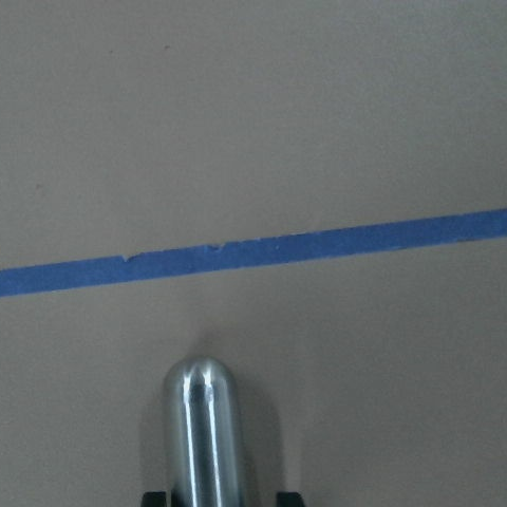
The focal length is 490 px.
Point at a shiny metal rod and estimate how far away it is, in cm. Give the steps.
Location: (202, 407)
Opposite edges: (167, 436), (240, 430)
Apparent size = sqrt((240 - 167)^2 + (436 - 430)^2) = 73 px
Real size ≈ 2.4 cm
Depth = focal length * real size / apparent size = 490 * 2.4 / 73 = 16.1 cm
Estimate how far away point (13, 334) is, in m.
0.172
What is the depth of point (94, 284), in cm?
17.3
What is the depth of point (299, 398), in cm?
16.5
